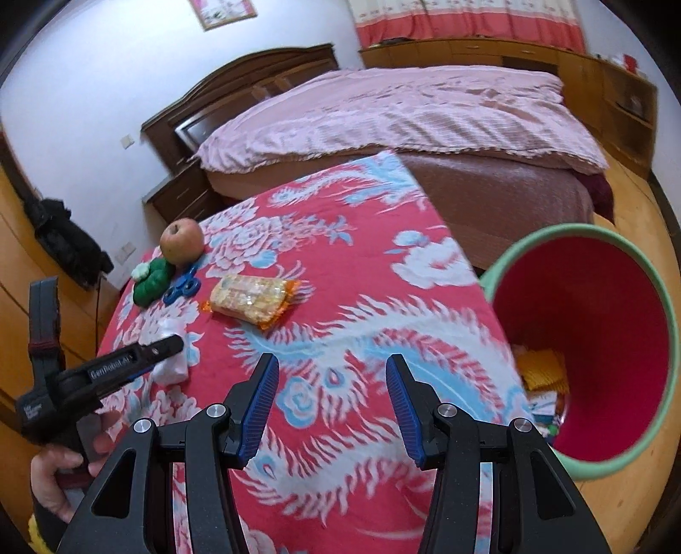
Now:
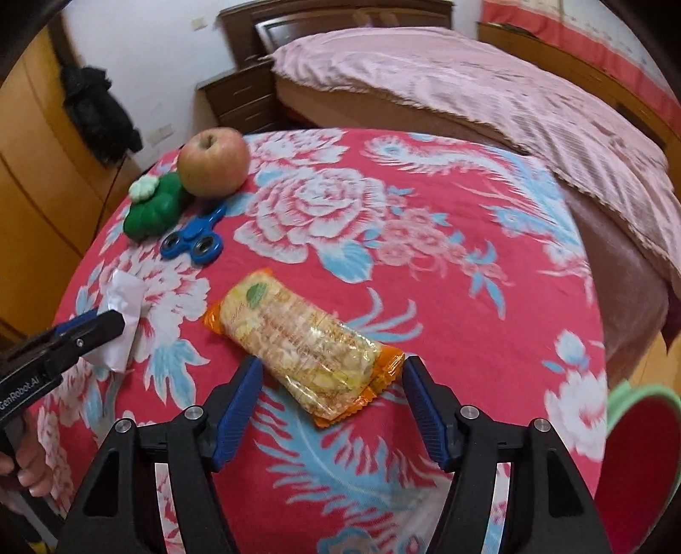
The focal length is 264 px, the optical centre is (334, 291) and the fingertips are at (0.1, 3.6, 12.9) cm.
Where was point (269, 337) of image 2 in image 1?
[233, 296]
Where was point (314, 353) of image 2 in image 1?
[254, 294]
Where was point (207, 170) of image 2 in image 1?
[181, 244]
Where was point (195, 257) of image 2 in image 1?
[186, 293]
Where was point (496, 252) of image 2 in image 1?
[345, 218]
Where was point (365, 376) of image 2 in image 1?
[281, 296]
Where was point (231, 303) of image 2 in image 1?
[214, 292]
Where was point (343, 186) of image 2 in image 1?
[258, 228]
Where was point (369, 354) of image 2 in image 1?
[281, 285]
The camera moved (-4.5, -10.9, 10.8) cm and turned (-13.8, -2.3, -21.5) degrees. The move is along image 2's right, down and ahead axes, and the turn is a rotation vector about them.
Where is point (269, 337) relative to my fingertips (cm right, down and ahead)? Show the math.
In image 1: (233, 296)
Lens distortion: small
With the camera's turn undone = (233, 296) rotated by (13.8, 2.3, 21.5) degrees = (258, 196)
Shift in y = 196 - 337 = -141 px
Pixels from centre = 196 - 291 = -95 px
Depth = (focal length * move down - pixels from centre * move ahead) / shift = (264 * (-10.9) - (-95) * 10.8) / (-141) = (-2877.6 - (-1026)) / (-141) = -1851.6 / (-141) = 13.1 cm
Right of the camera ~ -3.4 cm
Down from the camera ~ 2.3 cm
From the fingertips = (right, down, depth) - fingertips = (-3.4, 2.3, 13.1) - (0.1, 3.6, 12.9) = (-3.5, -1.3, 0.2) cm
Between the fingers? maybe
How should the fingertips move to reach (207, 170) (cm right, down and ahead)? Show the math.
In image 1: (181, 244)
Lens distortion: too large to triangulate
Depth ~ 18.0 cm
Right of the camera ~ -10.3 cm
Down from the camera ~ -9.8 cm
From the fingertips = (right, down, depth) - fingertips = (-10.3, -9.8, 18.0) - (0.1, 3.6, 12.9) = (-10.4, -13.4, 5.1) cm
Between the fingers? no
